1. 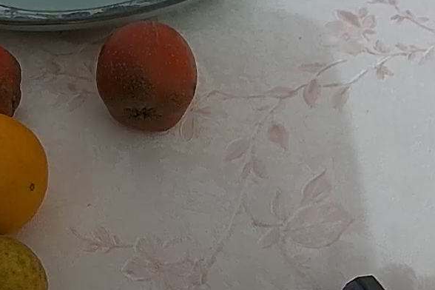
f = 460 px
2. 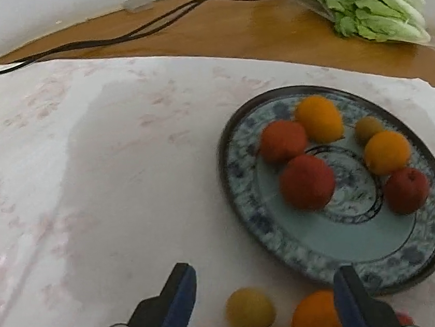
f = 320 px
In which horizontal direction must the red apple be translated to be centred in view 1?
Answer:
Right.
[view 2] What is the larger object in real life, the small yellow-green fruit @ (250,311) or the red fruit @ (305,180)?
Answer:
The red fruit.
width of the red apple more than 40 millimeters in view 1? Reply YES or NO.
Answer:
NO.
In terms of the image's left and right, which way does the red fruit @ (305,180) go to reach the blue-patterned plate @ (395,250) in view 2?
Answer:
Right.
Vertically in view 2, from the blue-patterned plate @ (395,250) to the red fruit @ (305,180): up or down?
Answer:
Up.
